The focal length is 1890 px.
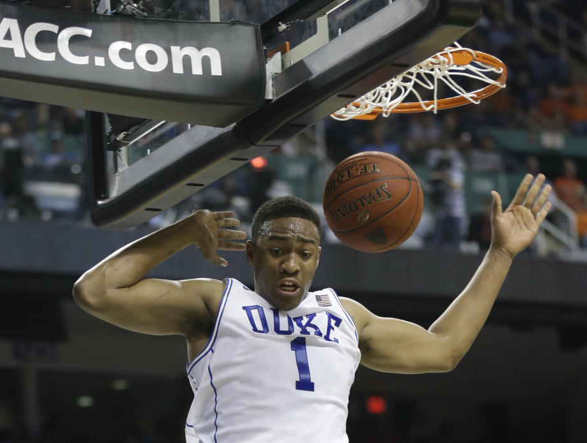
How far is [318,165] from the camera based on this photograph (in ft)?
52.5

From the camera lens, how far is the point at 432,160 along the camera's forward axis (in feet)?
56.4

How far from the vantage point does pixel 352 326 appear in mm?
5617

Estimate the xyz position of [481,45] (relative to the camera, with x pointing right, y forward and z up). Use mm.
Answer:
(2259, 22652, 2119)

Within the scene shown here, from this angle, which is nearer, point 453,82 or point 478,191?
point 453,82

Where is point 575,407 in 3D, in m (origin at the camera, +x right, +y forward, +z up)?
(3.70, 24.75, -2.45)

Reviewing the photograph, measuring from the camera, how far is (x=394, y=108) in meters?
6.73

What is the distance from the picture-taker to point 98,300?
16.5 feet

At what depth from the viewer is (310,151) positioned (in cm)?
1686

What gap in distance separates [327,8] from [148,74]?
21.3 inches

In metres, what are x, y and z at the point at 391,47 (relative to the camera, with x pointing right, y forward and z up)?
(0.22, 4.28, 0.40)

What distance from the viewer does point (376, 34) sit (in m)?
4.38

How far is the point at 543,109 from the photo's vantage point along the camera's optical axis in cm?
2229

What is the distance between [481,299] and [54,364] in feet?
53.4

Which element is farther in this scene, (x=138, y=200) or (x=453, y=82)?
(x=453, y=82)

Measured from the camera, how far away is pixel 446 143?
59.9 feet

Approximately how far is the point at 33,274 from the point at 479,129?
238 inches

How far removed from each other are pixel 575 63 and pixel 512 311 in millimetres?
9644

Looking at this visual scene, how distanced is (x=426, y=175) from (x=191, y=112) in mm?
11858

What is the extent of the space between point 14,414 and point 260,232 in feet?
55.2

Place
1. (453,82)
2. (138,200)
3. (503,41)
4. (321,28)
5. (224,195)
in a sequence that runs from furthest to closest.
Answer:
(503,41) > (224,195) > (453,82) > (138,200) > (321,28)

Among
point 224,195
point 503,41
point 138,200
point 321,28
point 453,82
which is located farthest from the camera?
point 503,41

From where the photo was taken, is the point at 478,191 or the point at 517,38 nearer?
the point at 478,191
